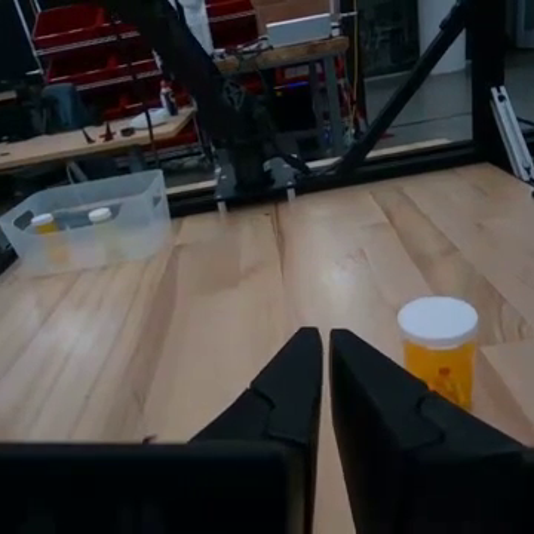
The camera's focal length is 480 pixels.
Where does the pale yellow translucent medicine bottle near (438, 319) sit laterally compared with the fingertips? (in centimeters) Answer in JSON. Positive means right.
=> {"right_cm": 7.8}
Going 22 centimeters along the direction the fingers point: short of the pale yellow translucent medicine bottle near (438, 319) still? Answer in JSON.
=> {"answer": false}
